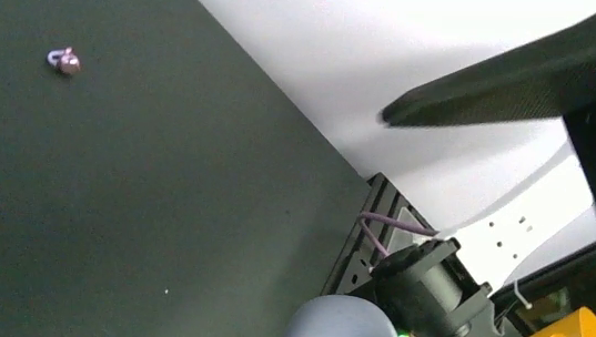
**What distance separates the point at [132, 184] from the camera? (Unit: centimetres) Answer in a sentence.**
The range from the camera to the point at [132, 184] is 42.9 centimetres.

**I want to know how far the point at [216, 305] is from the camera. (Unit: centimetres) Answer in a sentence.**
Along the camera's viewing axis, the point at [216, 305] is 41.3 centimetres out.

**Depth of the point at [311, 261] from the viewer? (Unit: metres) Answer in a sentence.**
From where the picture was taken, the point at [311, 261] is about 0.527 metres away.

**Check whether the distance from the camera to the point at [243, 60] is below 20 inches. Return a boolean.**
False

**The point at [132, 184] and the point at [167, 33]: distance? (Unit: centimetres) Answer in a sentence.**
Between the point at [132, 184] and the point at [167, 33], the distance is 24.1 centimetres.

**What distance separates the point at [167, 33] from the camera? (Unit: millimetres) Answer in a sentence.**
The point at [167, 33] lies at roughly 593 millimetres from the camera.

